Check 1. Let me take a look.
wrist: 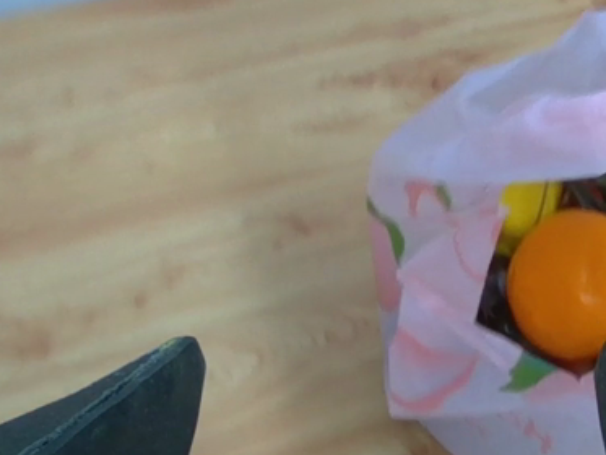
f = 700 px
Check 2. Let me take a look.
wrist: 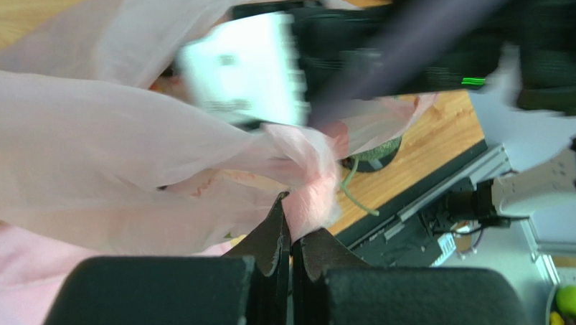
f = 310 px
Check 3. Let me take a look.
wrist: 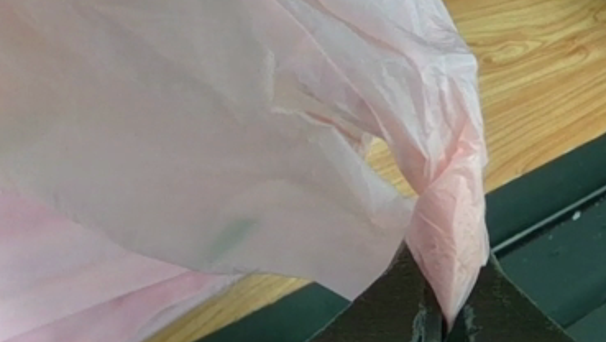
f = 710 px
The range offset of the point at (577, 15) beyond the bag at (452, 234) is 0.34 metres.
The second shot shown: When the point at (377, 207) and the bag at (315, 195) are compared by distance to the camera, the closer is the bag at (315, 195).
